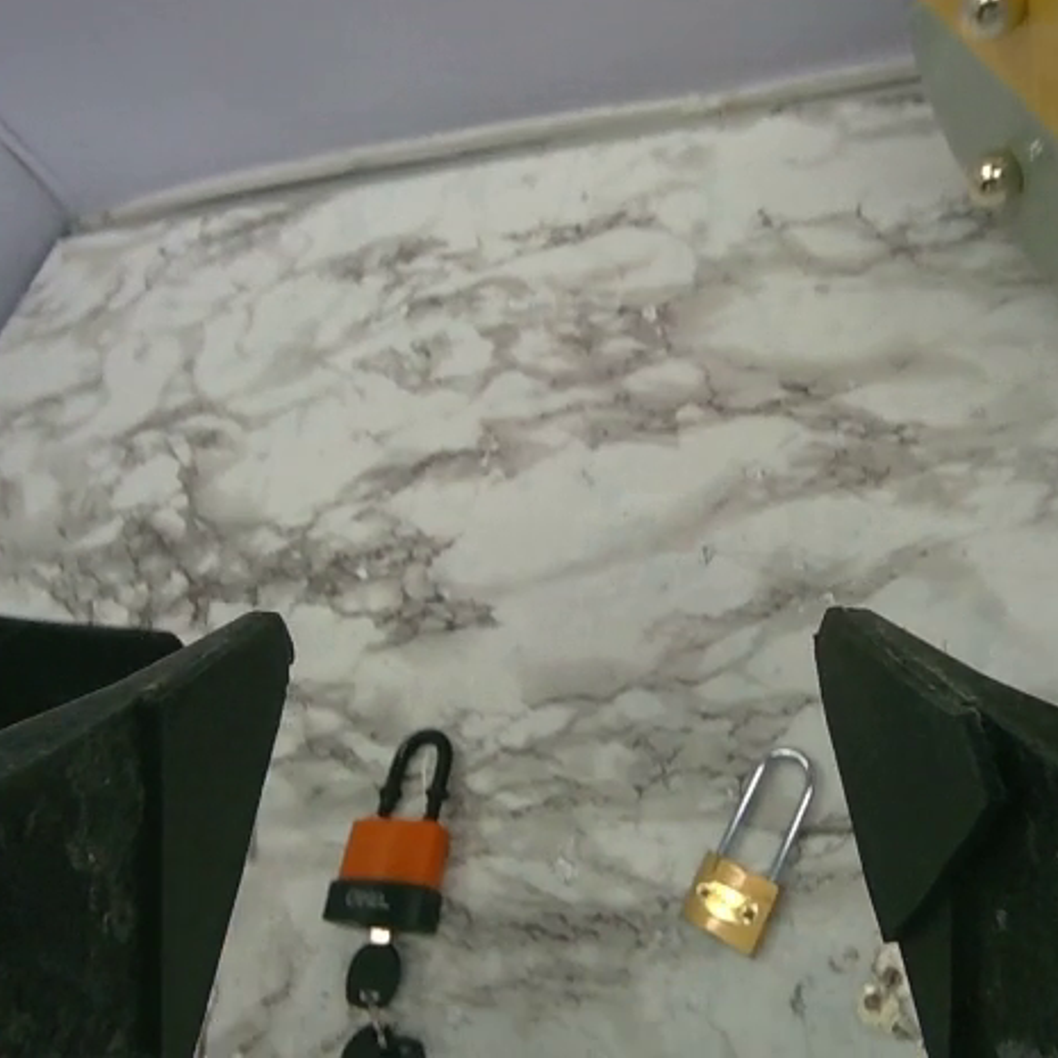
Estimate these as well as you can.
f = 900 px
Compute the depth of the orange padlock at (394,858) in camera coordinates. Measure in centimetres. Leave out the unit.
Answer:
35.9
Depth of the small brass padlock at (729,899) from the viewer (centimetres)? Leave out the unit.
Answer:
31.6
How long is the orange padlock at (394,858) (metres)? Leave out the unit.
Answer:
0.079
